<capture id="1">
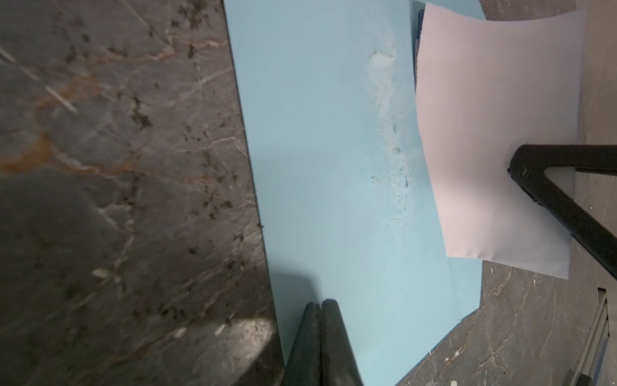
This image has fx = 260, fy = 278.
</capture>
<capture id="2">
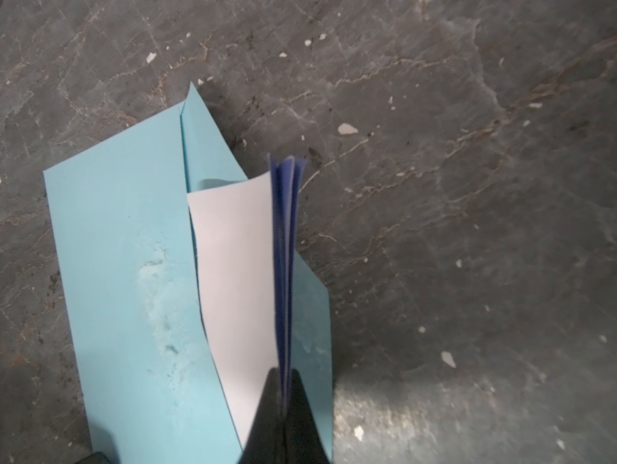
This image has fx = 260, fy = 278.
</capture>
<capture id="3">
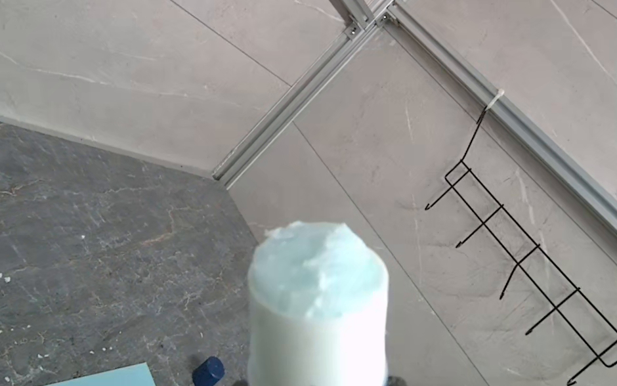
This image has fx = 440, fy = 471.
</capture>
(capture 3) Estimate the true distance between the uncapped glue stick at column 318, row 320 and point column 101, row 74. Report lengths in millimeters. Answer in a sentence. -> It comes to 629 mm.
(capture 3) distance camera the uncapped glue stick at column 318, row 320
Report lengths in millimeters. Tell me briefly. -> 66 mm.
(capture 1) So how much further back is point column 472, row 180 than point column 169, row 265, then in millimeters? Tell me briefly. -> 65 mm more distance.
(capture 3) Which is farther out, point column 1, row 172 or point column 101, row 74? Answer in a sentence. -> The more distant is point column 101, row 74.
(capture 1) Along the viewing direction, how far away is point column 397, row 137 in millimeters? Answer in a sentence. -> It's 124 mm away.
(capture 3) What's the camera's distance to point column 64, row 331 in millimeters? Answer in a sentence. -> It's about 417 mm away.
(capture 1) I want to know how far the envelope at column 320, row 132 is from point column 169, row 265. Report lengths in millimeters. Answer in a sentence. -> It comes to 64 mm.
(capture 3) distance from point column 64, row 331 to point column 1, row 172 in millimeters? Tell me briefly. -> Around 185 mm, point to point.
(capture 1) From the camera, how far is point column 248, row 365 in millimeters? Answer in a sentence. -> It's about 89 mm away.
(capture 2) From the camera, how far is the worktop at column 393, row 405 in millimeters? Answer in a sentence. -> The camera is 119 mm from the worktop at column 393, row 405.
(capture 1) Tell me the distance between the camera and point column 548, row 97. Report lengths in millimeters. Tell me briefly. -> Depth: 125 mm.
